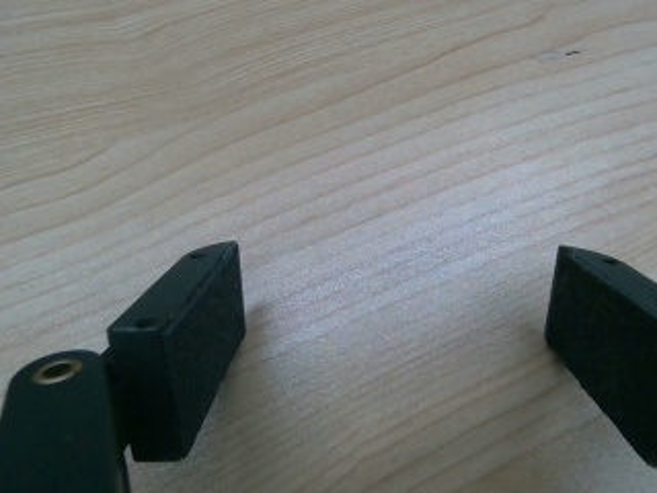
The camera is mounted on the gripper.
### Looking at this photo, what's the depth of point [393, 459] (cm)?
9.7

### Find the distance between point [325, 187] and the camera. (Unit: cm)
13.0

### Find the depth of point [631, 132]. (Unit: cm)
13.4

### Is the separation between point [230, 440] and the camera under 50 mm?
no

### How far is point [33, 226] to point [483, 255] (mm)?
124

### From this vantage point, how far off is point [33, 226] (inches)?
5.0

